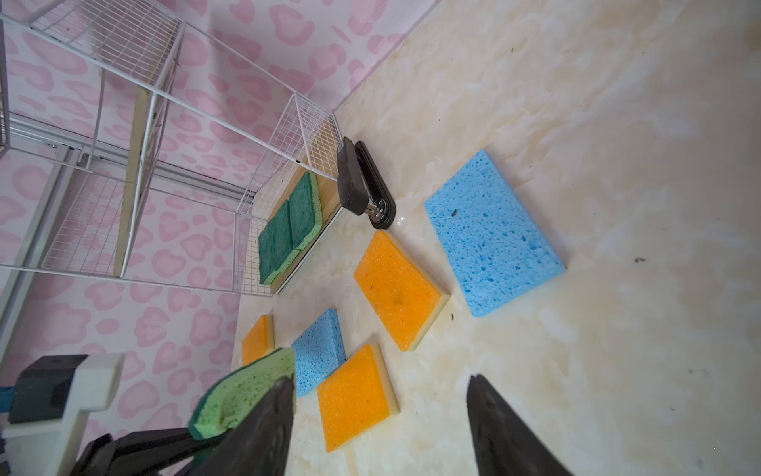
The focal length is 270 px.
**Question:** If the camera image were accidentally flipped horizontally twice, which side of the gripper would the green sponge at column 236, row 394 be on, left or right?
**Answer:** left

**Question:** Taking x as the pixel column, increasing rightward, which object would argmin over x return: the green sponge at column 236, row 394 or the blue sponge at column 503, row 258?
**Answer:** the green sponge

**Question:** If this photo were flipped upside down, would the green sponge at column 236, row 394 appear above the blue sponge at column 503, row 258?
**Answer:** yes

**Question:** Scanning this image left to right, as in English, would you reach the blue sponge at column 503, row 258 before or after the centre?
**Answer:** after

